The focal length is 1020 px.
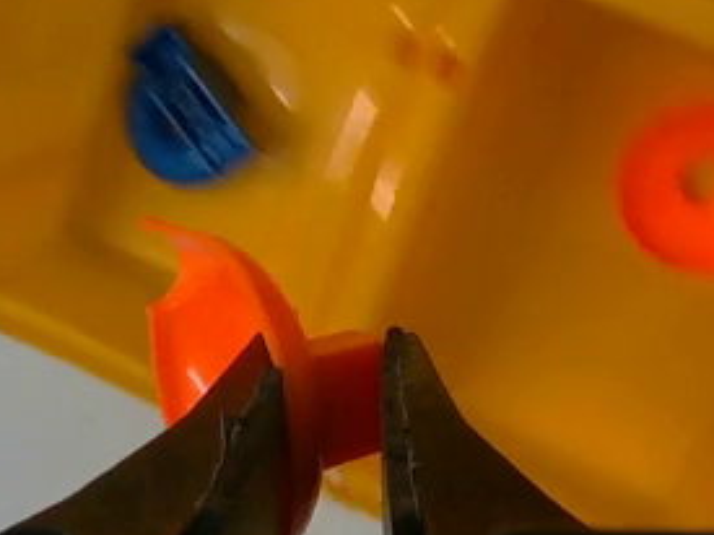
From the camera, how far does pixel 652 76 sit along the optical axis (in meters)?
0.275

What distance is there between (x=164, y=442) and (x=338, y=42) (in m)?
0.217

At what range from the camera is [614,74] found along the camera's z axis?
0.278 m

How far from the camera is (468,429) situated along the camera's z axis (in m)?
0.102

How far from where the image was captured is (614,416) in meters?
0.311

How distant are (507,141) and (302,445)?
0.176 m

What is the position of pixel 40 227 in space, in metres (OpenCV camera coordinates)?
(-0.102, -0.013, 0.331)

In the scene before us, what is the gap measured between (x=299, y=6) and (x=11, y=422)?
0.192 m

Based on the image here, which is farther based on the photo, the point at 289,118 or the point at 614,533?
the point at 289,118

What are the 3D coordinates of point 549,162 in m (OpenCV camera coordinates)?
(0.055, -0.030, 0.291)

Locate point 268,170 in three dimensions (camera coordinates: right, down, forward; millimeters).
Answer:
(-27, -30, 317)

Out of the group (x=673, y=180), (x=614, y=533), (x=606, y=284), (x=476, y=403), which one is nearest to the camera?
(x=614, y=533)

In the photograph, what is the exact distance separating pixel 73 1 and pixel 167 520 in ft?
0.780

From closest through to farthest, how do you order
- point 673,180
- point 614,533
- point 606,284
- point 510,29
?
point 614,533
point 510,29
point 673,180
point 606,284

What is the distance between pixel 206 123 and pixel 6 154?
0.188ft

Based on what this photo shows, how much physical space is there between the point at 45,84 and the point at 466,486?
24.0 centimetres

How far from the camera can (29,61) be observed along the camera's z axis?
0.919 feet

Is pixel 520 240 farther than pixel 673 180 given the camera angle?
Yes

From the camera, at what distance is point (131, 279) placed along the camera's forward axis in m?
0.335

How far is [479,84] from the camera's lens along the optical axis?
0.733 feet

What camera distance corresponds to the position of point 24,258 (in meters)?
0.324

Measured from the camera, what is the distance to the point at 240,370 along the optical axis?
0.124 m

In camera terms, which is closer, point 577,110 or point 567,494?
point 577,110
